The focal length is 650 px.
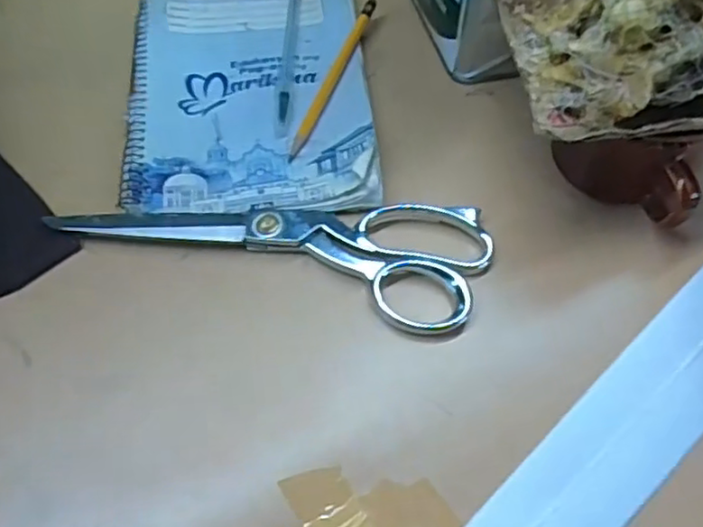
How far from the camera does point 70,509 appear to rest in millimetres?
295

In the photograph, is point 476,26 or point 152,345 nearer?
point 152,345

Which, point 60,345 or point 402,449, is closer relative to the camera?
point 402,449

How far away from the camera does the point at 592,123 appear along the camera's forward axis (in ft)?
1.03

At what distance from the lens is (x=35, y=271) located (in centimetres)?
35.5

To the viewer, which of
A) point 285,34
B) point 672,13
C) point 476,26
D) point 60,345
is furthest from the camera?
point 285,34

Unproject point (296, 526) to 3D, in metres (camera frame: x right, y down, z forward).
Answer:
(-0.025, 0.117, 0.288)

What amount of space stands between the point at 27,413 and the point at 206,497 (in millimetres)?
100

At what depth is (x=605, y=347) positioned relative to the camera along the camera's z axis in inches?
13.18

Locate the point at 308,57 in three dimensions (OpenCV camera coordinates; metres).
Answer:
(-0.029, -0.140, 0.436)

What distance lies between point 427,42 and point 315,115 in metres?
0.11

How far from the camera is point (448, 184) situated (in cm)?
39.5

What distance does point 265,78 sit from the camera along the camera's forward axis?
426mm

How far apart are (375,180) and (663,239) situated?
0.16 metres

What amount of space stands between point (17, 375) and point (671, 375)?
32.6cm

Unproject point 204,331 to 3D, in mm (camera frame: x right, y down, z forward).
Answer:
(-79, 37, 346)

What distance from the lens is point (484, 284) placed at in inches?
13.94

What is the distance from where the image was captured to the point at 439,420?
1.026 feet

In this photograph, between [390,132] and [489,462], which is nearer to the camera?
[489,462]

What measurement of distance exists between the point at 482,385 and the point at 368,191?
0.403 ft

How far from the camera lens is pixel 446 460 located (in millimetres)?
302

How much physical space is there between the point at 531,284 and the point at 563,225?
1.81 inches

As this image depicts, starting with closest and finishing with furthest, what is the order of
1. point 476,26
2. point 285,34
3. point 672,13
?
point 672,13
point 476,26
point 285,34
